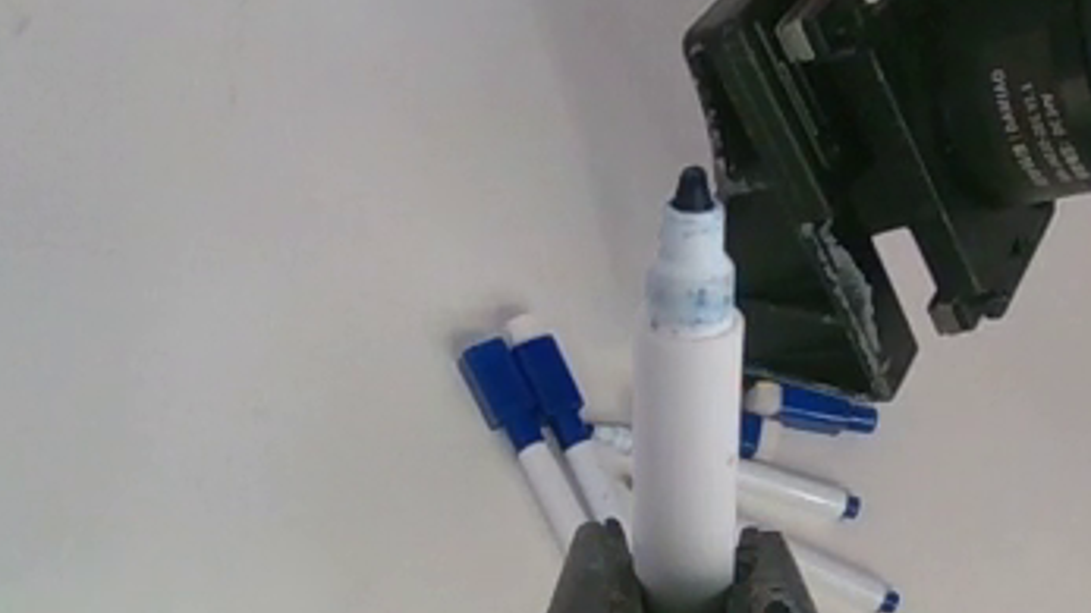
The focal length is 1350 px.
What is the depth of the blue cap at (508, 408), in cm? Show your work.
Actual size ≈ 3.2 cm
Edges: (479, 344), (525, 444)
Size in pixels = √((525 - 479)² + (444 - 344)²) = 110 px
Depth = focal length × actual size / size in pixels = 1350 × 3.2 / 110 = 39.3 cm
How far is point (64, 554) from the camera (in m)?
0.339
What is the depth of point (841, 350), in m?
0.331
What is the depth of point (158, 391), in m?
0.362
